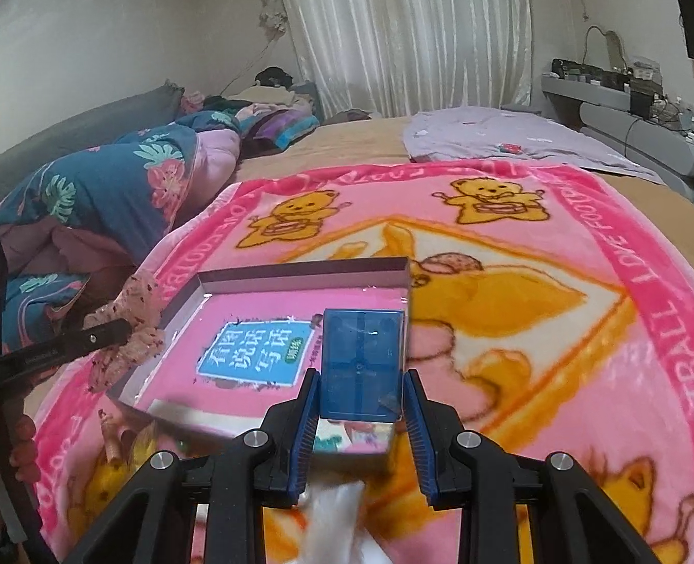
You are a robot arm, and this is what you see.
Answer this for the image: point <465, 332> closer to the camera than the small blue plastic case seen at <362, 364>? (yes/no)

no

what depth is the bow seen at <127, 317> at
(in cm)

21.3 cm

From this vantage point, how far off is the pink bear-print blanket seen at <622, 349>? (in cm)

21.6 cm

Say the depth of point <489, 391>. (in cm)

22.8 cm

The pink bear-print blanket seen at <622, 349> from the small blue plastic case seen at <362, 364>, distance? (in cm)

28.7 cm

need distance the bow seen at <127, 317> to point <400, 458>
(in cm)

24.2 cm

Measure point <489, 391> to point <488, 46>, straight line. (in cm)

282.0 cm

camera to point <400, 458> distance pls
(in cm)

20.0 cm

